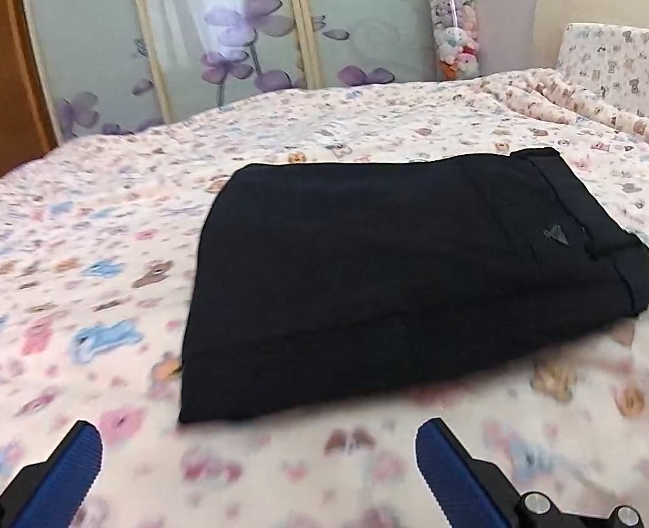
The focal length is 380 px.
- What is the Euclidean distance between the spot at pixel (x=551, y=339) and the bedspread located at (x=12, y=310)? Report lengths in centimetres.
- 43.4 centimetres
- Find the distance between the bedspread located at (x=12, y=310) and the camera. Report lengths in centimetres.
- 27.5 centimetres
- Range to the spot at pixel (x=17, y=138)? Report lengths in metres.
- 2.042 metres
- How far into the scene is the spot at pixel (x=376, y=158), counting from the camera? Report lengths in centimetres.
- 47.8 centimetres
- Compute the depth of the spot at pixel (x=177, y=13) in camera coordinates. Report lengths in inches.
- 66.0 inches
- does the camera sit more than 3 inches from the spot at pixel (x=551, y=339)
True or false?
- True
